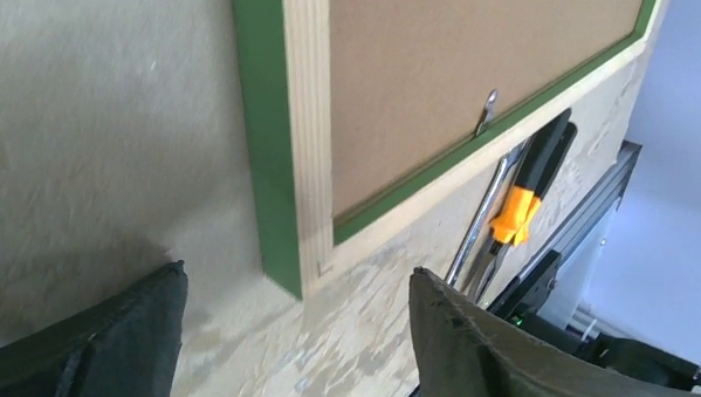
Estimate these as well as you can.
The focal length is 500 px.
Input: From where this photo was taken, how far away is the point at column 382, row 191 (metres)? Just the number.
Output: 0.195
Input: From where this photo was taken, how far away is the point at column 350, row 341 (metres)? Just the number.
Output: 0.253
Input: From where this photo was taken, how far away is the point at column 183, row 18 (metres)? Just the number.
Output: 0.116
Input: From where this photo was taken, how far away is the point at column 103, row 129 (metres)? Just the number.
Output: 0.112
Input: From where this photo was taken, how far away is the point at column 582, row 29 (metres)? Just the number.
Output: 0.281
Input: From where this photo was taken, how far away is the point at column 597, row 98 (metres)? Just the number.
Output: 0.396
